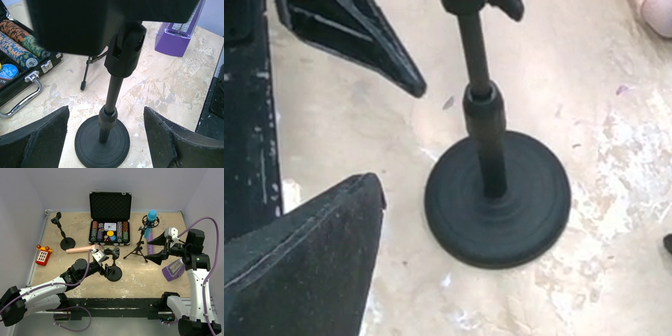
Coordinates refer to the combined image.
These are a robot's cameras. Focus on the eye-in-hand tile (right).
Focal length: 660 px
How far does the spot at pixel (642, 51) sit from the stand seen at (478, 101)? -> It comes to 23.7 centimeters.
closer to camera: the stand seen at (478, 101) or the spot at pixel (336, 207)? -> Going with the spot at pixel (336, 207).
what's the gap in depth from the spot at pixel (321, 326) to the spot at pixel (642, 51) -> It's 43.1 centimeters farther away.
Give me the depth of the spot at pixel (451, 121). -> Depth: 54.1 centimeters.
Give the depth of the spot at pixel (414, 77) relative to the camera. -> 33.4 centimeters or so.
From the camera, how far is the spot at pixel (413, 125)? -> Roughly 54.3 centimeters.
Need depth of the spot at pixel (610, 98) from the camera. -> That's 53.1 centimeters.
